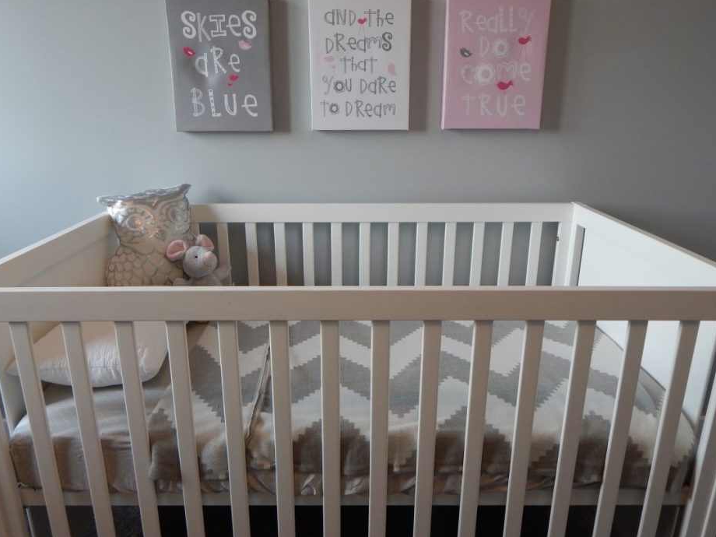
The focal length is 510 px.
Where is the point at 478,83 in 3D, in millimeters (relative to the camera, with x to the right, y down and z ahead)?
(369, -568, 1564)

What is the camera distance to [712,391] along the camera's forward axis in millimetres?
957

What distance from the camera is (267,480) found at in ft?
3.28

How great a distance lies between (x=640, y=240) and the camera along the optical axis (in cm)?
127

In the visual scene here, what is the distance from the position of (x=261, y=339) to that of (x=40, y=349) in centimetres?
53

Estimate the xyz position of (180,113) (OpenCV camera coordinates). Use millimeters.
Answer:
(-553, -485, 1567)

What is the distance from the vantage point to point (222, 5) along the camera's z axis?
1.48 metres

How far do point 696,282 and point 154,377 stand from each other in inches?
47.2

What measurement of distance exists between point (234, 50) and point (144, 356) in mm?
945

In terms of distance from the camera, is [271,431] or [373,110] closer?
[271,431]

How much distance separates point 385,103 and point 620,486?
3.85 feet

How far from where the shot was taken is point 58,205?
1.66 meters

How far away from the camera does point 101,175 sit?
164 cm

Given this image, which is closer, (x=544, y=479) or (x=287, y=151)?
(x=544, y=479)

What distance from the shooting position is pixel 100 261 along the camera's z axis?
4.74ft

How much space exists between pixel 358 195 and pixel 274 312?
910mm

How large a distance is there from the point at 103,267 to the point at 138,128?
47 centimetres

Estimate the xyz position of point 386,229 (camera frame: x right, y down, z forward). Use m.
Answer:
(0.09, -0.13, 1.71)

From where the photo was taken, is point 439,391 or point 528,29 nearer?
point 439,391

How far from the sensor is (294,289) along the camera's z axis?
838mm

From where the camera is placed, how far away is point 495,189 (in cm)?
169
